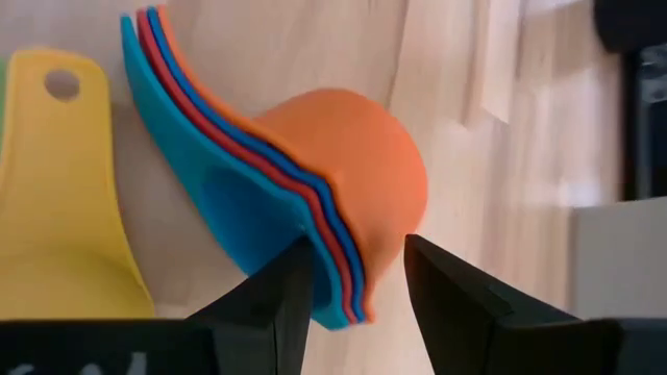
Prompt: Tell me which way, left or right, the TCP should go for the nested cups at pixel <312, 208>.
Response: Left!

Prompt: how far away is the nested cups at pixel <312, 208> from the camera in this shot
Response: I'd say 10.0 cm.

